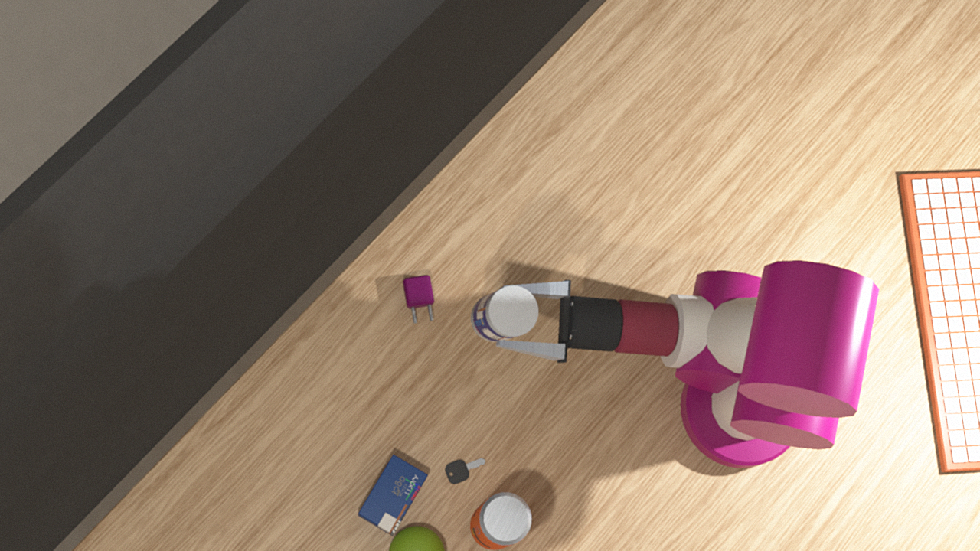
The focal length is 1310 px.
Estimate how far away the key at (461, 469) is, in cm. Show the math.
Real size ≈ 4.4 cm
Opposite edges: (447, 475), (484, 460)
Size in pixels = sqrt((484 - 447)^2 + (475 - 460)^2) = 40 px
Distance from the camera = focal length * real size / size in pixels = 1310 * 4.4 / 40 = 144.1 cm
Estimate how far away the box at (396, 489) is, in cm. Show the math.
Real size ≈ 7.5 cm
Opposite edges: (375, 525), (411, 464)
Size in pixels = sqrt((411 - 375)^2 + (525 - 464)^2) = 71 px
Distance from the camera = focal length * real size / size in pixels = 1310 * 7.5 / 71 = 138.4 cm
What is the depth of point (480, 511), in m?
1.33
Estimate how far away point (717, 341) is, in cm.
132.5
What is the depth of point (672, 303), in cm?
140.6
